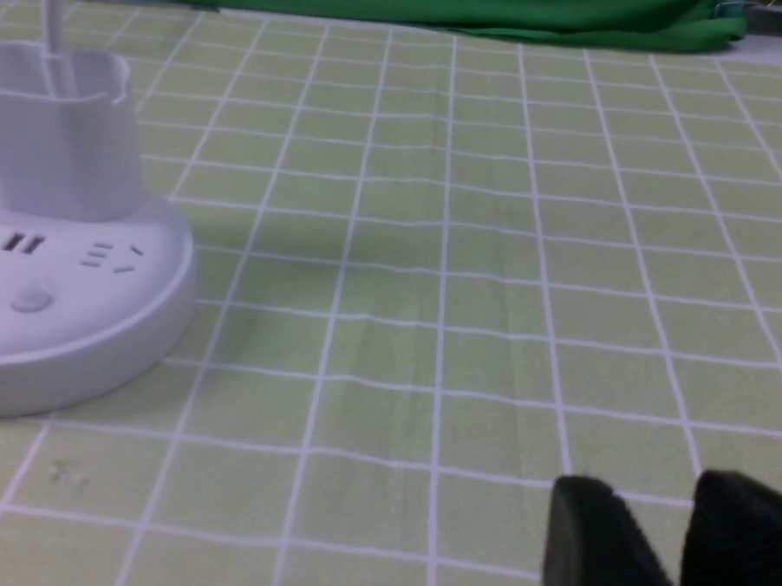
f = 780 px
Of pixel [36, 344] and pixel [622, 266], pixel [622, 266] is lower.
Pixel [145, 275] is 31 millimeters above the table.
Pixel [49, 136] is 72 millimeters above the table.
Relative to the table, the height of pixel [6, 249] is 33 millimeters.
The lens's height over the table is 224 millimeters.
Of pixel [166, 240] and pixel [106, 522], pixel [106, 522] is lower.
